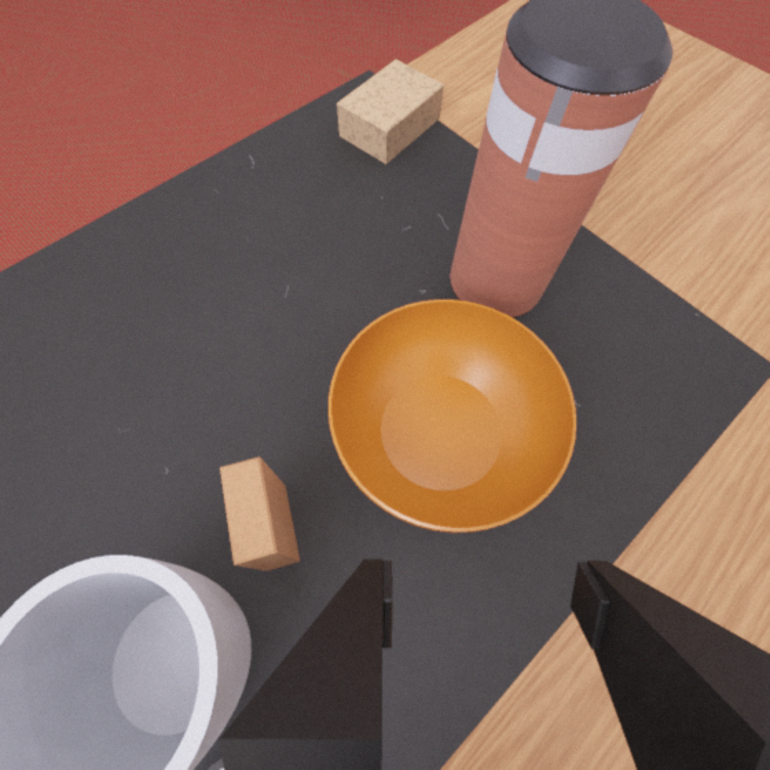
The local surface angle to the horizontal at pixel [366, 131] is 90°.
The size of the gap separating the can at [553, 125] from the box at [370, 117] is 87 mm.
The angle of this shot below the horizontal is 66°.
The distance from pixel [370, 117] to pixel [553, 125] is 173 mm.
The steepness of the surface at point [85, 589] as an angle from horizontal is 88°.
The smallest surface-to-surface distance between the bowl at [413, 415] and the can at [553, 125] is 18 mm.
